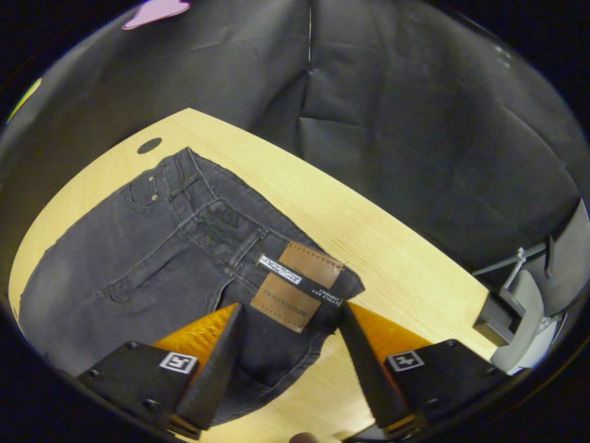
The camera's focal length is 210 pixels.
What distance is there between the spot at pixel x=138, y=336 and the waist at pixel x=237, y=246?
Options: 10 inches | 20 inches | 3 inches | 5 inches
5 inches
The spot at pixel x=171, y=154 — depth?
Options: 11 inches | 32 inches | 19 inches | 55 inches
11 inches
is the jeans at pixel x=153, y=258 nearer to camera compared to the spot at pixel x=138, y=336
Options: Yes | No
No
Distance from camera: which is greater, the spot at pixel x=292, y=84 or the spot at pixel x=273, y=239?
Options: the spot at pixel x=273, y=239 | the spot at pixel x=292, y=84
the spot at pixel x=292, y=84
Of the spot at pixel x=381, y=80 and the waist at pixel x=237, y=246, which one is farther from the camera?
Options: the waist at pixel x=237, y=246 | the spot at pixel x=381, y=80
the spot at pixel x=381, y=80
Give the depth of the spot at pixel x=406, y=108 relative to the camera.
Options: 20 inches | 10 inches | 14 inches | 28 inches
20 inches
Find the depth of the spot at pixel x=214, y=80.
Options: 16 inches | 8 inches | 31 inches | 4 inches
16 inches
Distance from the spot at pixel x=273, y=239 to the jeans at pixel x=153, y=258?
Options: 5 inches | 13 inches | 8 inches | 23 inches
5 inches
